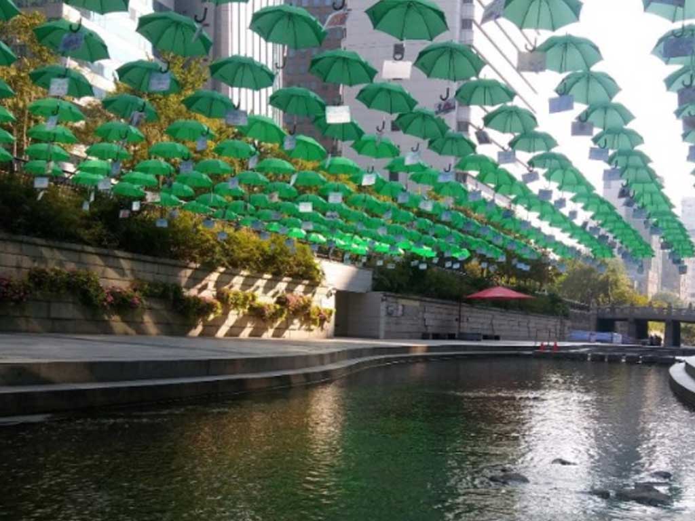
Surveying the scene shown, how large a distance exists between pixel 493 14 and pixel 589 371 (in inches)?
724

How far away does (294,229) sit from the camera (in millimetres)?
30594

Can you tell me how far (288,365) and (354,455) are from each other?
7.83 meters

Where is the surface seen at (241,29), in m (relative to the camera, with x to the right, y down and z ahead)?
(-11.70, -25.61, 78.88)

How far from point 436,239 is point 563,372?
1161cm

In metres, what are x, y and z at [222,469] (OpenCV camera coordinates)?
(-1.13, 1.89, 6.44)

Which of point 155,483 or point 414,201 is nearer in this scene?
point 155,483

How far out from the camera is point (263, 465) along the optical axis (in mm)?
6703

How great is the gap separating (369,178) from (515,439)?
1133 cm

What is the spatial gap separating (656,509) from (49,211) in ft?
53.1

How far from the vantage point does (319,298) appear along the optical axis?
3094 centimetres

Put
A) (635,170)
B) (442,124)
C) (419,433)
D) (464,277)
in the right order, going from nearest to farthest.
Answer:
(419,433) < (442,124) < (635,170) < (464,277)

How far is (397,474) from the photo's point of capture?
657 cm

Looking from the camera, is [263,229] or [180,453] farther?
[263,229]

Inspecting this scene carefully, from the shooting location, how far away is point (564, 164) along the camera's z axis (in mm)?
18406

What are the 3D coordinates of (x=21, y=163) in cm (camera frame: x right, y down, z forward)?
(-1055, -315, 2303)

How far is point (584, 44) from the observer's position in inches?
444

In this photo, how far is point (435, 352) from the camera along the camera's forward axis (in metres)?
29.2

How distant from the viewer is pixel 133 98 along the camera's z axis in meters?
16.8

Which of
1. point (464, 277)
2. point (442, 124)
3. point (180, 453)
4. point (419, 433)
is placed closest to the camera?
point (180, 453)

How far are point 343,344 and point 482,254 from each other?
29.5m

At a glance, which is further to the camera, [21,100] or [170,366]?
[21,100]

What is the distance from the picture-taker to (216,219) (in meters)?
28.1
